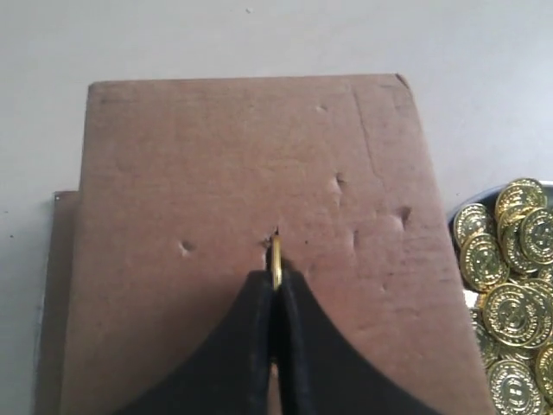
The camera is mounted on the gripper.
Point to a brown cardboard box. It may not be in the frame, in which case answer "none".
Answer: x=215, y=156
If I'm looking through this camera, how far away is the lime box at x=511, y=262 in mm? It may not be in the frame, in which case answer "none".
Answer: none
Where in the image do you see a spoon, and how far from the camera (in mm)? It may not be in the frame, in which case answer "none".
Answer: none
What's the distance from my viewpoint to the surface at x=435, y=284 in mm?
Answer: 149 millimetres
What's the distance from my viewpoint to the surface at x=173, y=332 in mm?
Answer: 138 millimetres
